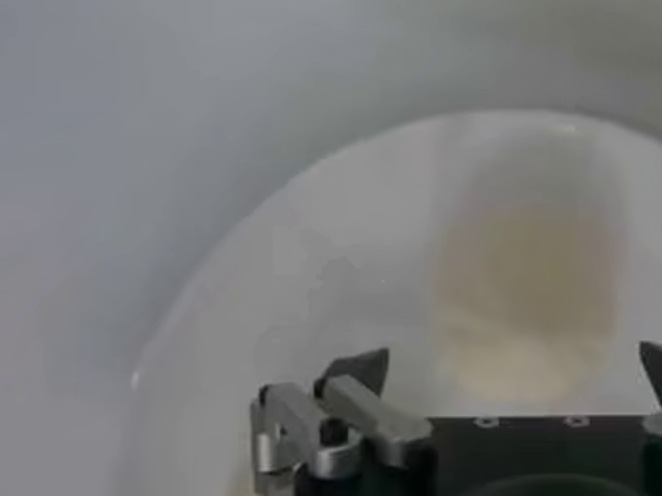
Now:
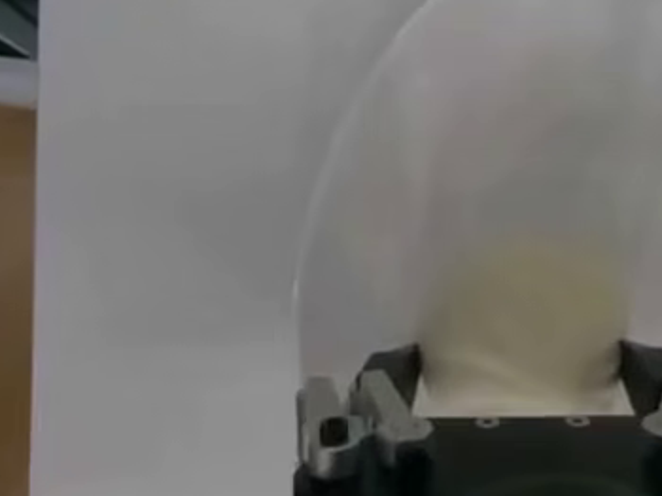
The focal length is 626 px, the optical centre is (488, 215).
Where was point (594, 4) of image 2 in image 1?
[409, 207]
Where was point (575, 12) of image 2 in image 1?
[393, 212]
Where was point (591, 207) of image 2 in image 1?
[400, 375]
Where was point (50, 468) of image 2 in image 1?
out of view
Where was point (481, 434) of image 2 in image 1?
on the gripper
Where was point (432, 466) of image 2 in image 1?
on the gripper
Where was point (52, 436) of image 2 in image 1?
out of view
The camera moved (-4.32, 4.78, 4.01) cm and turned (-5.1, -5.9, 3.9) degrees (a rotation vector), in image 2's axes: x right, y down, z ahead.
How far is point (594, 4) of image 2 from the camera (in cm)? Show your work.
Same point in image 1: (409, 207)
Lens distortion: small
With the camera's turn undone = (409, 207) rotated by (5.1, 5.9, -3.9) degrees = (471, 155)
Disparity in y = 155 - 4 = 151 px
Pixels from centre = 155 - 215 = -60 px
Depth = (focal length · move down - pixels from centre · move ahead) / disparity = (626 · 4.78 - (-60) · 4.01) / 151 = (2992.28 - (-240.6)) / 151 = 3232.88 / 151 = 21.4 cm
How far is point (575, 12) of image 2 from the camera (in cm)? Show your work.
Same point in image 1: (393, 212)
Lens distortion: small
With the camera's turn undone = (393, 212) rotated by (5.1, 5.9, -3.9) degrees = (456, 161)
Disparity in y = 161 - 12 = 149 px
Pixels from centre = 161 - 215 = -54 px
Depth = (focal length · move down - pixels from centre · move ahead) / disparity = (626 · 4.78 - (-54) · 4.01) / 149 = (2992.28 - (-216.54)) / 149 = 3208.82 / 149 = 21.5 cm
